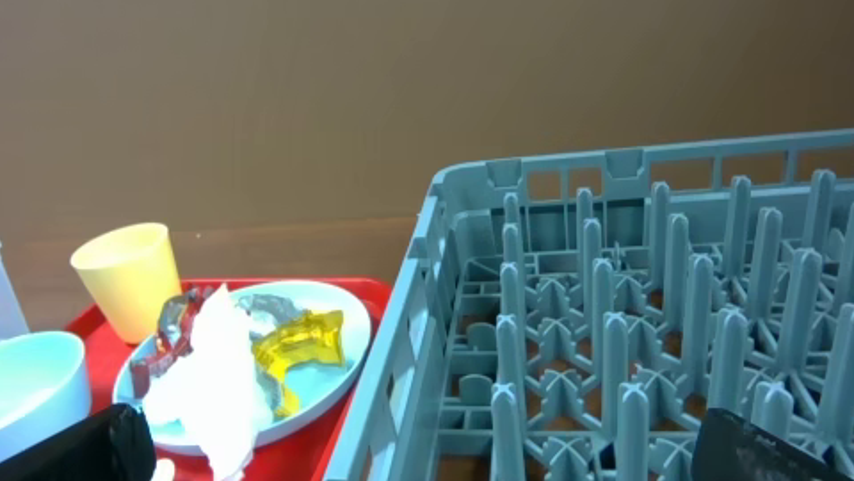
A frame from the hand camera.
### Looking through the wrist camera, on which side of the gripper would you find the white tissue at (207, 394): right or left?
left

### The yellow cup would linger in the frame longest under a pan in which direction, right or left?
left

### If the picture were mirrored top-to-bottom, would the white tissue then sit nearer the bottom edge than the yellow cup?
no

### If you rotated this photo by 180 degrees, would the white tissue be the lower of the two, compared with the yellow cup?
no

